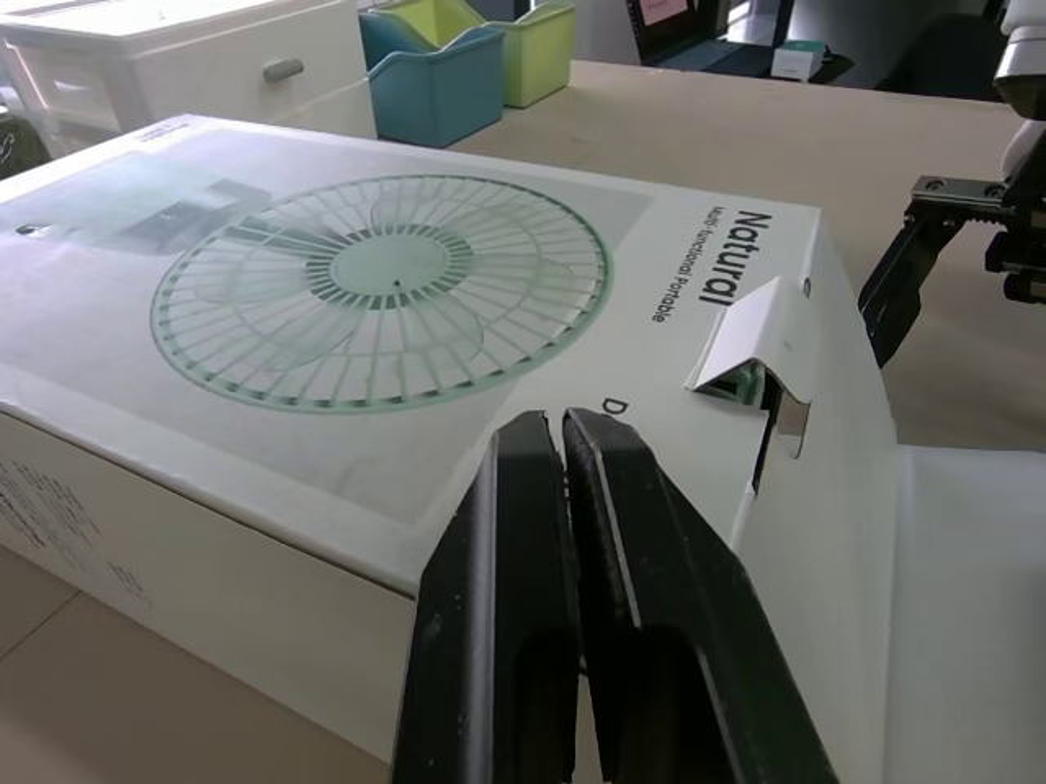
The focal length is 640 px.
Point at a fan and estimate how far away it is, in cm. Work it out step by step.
Location: (386, 293)
Endpoints: (153, 322), (609, 265)
Span in pixels = √((609 - 153)² + (322 - 265)²) = 460 px
True span ≈ 10.5 cm
Distance = focal length × true span / span in pixels = 640 × 10.5 / 460 = 14.6 cm
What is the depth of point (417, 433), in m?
0.11
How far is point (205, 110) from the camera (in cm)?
33.3
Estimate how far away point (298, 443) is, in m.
0.11
